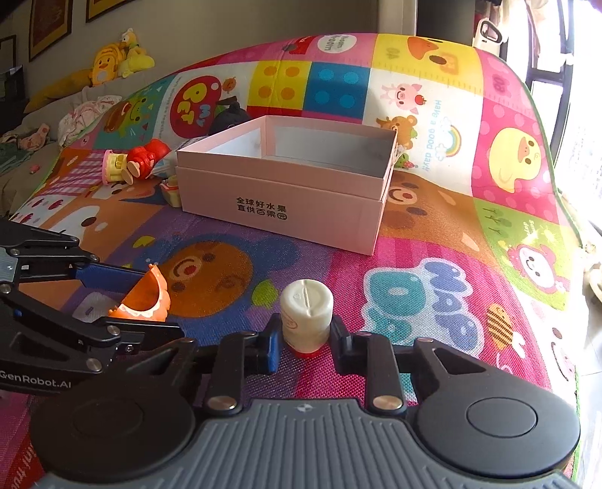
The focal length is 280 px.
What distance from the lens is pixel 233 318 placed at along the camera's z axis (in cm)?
17.6

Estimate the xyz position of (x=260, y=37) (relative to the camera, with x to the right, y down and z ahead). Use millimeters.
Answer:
(-204, -996, 1001)

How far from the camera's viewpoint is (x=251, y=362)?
9.1cm

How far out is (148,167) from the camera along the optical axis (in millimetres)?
336

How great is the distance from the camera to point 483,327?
6.57 inches

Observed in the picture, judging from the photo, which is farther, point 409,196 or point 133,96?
point 133,96

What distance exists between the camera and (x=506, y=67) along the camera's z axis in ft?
1.102

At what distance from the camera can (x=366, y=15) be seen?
873 millimetres

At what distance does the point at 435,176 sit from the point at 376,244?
0.255 meters

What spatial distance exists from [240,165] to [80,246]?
198 mm

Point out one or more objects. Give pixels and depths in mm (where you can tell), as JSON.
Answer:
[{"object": "orange shell", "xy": [145, 297]}, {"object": "pink box", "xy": [278, 196], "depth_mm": 226}, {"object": "small white bottle", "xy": [307, 320], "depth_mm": 116}]

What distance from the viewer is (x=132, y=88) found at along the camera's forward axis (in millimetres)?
995

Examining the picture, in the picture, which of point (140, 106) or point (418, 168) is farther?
point (140, 106)

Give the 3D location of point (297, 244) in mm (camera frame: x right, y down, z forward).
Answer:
(-6, -7, 242)

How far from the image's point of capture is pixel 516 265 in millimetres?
291

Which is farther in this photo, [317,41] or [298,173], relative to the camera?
[317,41]

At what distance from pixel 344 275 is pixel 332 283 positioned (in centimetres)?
1.3

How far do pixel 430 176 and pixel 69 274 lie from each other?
0.478 metres
